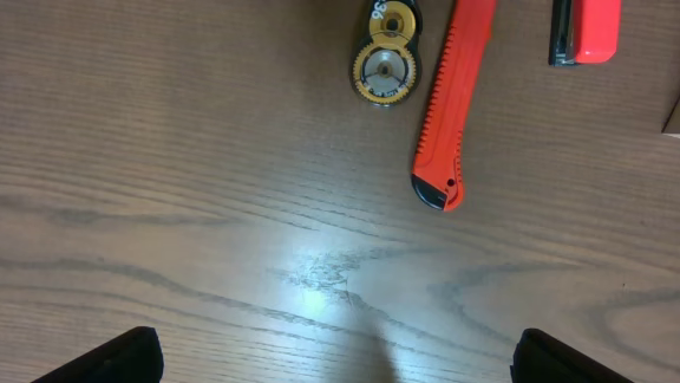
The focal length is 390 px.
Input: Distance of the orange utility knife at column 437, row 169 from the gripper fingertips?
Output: The Euclidean distance from the gripper fingertips to the orange utility knife at column 437, row 169 is 18.5 cm.
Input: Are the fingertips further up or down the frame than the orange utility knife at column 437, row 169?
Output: In the frame, the fingertips appear further down.
